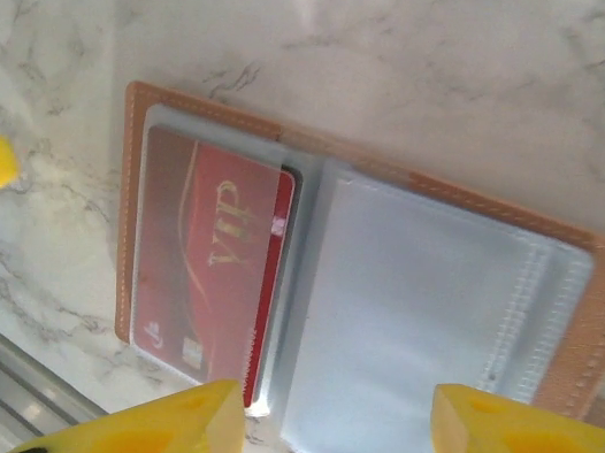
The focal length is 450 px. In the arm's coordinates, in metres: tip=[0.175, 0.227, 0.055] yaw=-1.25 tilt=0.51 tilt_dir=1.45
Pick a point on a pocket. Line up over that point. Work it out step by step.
Pocket: at (428, 319)
Spot straight below the gripper: (392, 343)
Gap right in the image ≈ 0.009 m
Gap up in the image ≈ 0.009 m
Image right, in the arm's axes = (cos(yaw), sin(yaw)) = (cos(-1.25), sin(-1.25)) = (0.315, -0.949)
Image up, in the arm's axes = (-sin(yaw), cos(yaw)) = (0.949, 0.315)
Move = gap right × image right + gap up × image up = 0.009 × (0.315, -0.949) + 0.009 × (0.949, 0.315) = (0.011, -0.006) m
Goal = tip + move = (0.175, 0.227) + (0.011, -0.006) = (0.186, 0.221) m
Distance to move = √(0.011² + (-0.006)²) = 0.013 m
Lined up before the move (within 0.02 m)? 0.013 < 0.02, so yes
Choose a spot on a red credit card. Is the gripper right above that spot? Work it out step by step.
Red credit card: at (204, 255)
Spot straight below the gripper: (392, 343)
Gap right in the image ≈ -0.064 m
Gap up in the image ≈ 0.016 m
Image right, in the arm's axes = (cos(yaw), sin(yaw)) = (cos(-1.25), sin(-1.25)) = (0.315, -0.949)
Image up, in the arm's axes = (-sin(yaw), cos(yaw)) = (0.949, 0.315)
Move = gap right × image right + gap up × image up = -0.064 × (0.315, -0.949) + 0.016 × (0.949, 0.315) = (-0.005, 0.066) m
Goal = tip + move = (0.175, 0.227) + (-0.005, 0.066) = (0.170, 0.293) m
Distance to move = √((-0.005)² + 0.066²) = 0.066 m
Lined up (within 0.02 m)? 0.066 ≥ 0.02, so no
